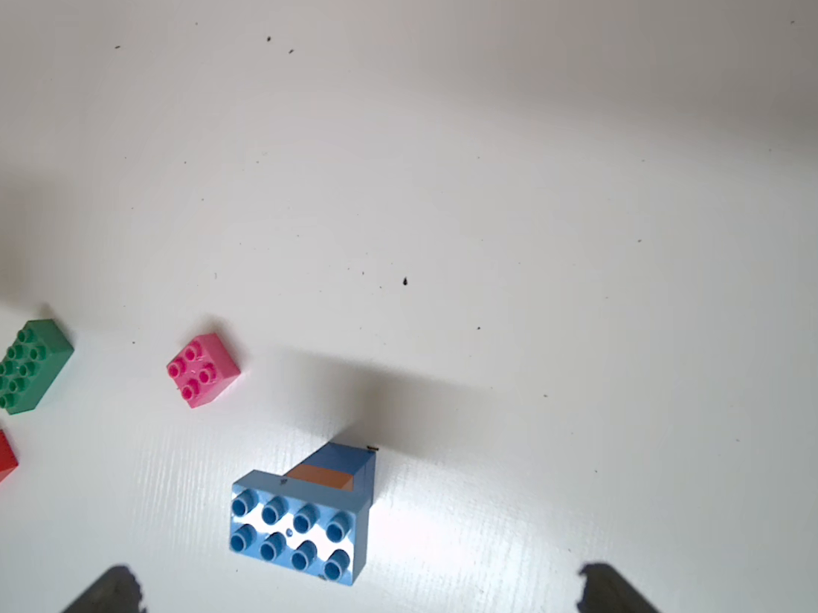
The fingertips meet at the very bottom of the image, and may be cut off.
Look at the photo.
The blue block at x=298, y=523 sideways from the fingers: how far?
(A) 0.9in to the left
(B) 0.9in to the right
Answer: A
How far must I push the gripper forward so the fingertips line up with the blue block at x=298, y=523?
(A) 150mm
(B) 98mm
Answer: B
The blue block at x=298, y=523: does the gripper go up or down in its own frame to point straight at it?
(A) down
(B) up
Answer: A
